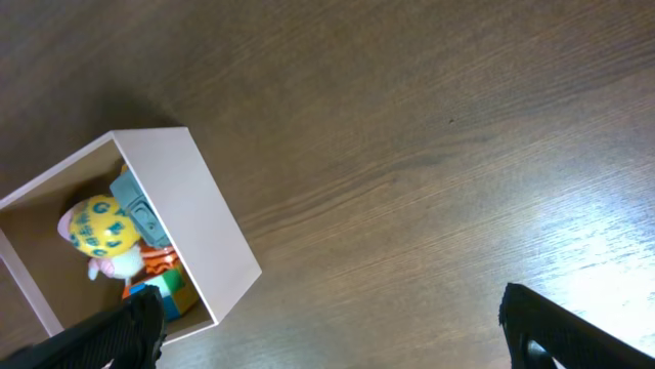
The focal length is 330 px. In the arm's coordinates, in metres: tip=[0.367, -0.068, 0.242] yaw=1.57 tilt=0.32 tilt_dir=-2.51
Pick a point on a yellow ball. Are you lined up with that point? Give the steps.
Yellow ball: at (103, 230)
Where the gripper would land: (372, 175)
Offset right in the picture ≈ -0.250 m
Offset up in the picture ≈ -0.051 m
Picture right, in the arm's axes = (cos(yaw), sin(yaw)) = (cos(1.57), sin(1.57)) = (0.001, 1.000)
Picture up, in the arm's axes = (-sin(yaw), cos(yaw)) = (-1.000, 0.001)
Move = offset right × picture right + offset up × picture up = -0.250 × (0.001, 1.000) + (-0.051) × (-1.000, 0.001) = (0.051, -0.250) m
New position = tip + move = (0.367, -0.068) + (0.051, -0.250) = (0.418, -0.318) m
Length of the move = √(0.051² + (-0.250)²) = 0.255 m
Lined up (within 0.02 m)? 0.255 ≥ 0.02, so no
